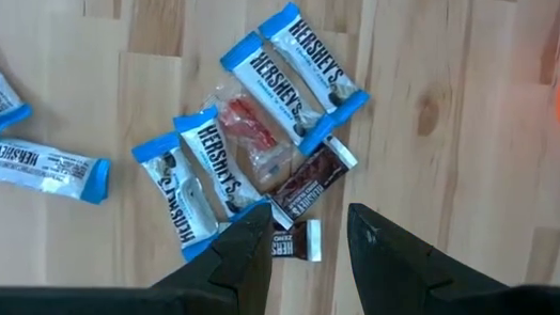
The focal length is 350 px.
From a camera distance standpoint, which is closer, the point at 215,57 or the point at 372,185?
the point at 215,57

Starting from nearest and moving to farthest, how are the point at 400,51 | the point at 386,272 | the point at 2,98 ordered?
the point at 386,272, the point at 2,98, the point at 400,51

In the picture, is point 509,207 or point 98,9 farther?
point 509,207

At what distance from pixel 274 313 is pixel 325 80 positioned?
0.191 meters

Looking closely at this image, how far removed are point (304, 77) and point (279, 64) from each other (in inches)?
0.80

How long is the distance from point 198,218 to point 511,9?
11.86 inches

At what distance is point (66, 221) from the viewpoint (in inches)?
9.93

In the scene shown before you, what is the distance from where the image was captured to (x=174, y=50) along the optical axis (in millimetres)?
250

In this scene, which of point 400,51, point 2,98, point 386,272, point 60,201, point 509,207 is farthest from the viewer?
point 509,207

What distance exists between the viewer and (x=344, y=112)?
263 mm

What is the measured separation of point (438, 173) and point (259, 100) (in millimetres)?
162

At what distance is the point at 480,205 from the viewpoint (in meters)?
0.298

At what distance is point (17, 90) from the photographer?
23.8 cm

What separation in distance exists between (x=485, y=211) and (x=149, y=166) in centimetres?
28.2

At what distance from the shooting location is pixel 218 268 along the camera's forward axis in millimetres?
65

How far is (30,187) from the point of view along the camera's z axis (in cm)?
23.1

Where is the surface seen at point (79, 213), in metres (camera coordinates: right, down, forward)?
(-0.147, 0.041, 0.253)

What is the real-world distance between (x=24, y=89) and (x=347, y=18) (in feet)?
0.781

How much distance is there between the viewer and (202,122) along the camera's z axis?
0.247m

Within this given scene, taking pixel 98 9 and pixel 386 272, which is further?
pixel 98 9

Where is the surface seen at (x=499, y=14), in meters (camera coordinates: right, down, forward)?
(0.180, -0.118, 0.281)

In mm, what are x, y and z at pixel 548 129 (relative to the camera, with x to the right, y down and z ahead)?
(236, -24, 299)

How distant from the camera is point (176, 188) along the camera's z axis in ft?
0.810
